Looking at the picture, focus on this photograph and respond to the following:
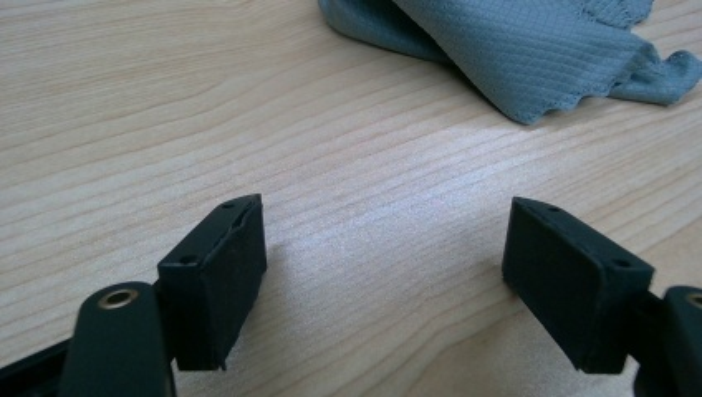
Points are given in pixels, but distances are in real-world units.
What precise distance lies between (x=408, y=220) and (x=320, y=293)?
1.37 inches

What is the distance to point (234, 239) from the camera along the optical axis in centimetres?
7.3

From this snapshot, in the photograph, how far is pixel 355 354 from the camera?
3.65 inches

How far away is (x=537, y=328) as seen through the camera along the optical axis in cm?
9.6

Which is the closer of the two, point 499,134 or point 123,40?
point 499,134

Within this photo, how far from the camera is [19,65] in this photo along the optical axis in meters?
0.15

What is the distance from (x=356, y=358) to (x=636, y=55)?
14.2cm

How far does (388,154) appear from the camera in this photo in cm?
12.5

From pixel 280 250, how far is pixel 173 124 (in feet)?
0.22

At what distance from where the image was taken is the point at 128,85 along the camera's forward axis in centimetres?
14.1

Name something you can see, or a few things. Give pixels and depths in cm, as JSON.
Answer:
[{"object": "cloth", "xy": [530, 50], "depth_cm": 12.2}]

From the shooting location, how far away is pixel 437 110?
0.14 meters

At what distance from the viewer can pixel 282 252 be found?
107 mm

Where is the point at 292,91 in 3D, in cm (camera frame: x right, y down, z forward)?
(-2.3, -4.2, 14.0)

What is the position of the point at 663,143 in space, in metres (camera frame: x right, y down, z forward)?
(0.112, -0.020, 0.128)

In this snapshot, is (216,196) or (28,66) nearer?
(216,196)

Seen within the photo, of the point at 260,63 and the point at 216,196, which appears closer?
the point at 216,196

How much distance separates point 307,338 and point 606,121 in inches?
5.17
